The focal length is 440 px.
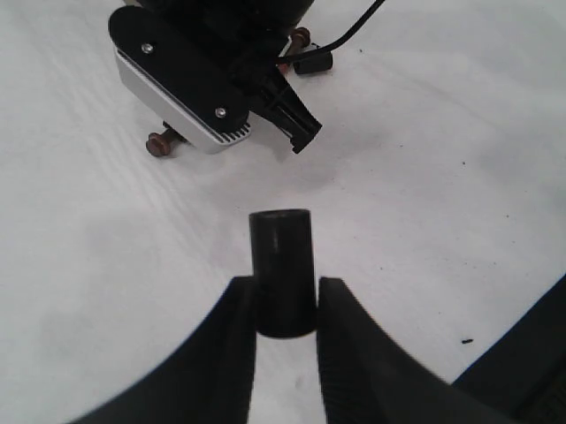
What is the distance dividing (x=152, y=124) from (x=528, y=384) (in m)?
0.362

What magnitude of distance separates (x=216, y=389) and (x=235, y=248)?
0.920 feet

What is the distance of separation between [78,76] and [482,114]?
389 mm

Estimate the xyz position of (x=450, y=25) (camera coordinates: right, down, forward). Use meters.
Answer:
(0.186, -0.187, 0.490)

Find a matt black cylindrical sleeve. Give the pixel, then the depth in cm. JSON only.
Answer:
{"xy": [281, 248], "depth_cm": 11.7}

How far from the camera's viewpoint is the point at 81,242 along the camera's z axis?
0.330 metres

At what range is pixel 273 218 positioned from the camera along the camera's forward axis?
0.117m

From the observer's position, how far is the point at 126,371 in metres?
0.298

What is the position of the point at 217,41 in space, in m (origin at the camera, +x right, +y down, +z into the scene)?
(-0.035, -0.080, 0.229)

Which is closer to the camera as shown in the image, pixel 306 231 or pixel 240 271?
pixel 306 231

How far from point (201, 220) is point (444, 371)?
21.8 cm

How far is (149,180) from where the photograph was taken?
36.1 centimetres

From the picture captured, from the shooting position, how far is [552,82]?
47.5 centimetres

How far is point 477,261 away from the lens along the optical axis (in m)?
0.380

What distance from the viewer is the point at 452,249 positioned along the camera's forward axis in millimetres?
381

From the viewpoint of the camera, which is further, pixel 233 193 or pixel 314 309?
pixel 233 193

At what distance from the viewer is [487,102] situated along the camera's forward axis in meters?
0.452
